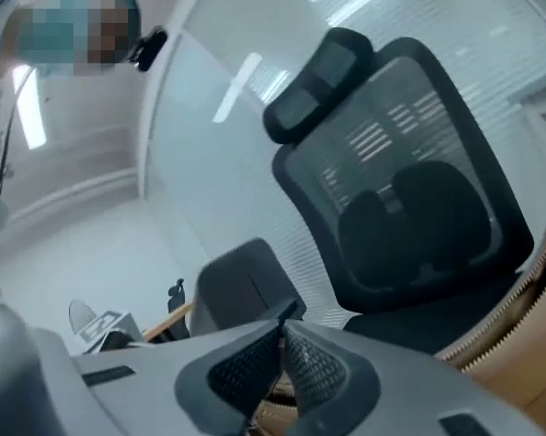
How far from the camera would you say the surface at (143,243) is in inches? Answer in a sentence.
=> From where the picture was taken, the surface at (143,243) is about 83.6 inches away.
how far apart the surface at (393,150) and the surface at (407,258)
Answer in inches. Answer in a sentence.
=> distance from the surface at (393,150) to the surface at (407,258) is roughly 9.2 inches
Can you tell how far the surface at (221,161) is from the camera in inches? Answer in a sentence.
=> From the viewpoint of this photo, the surface at (221,161) is 35.3 inches away.
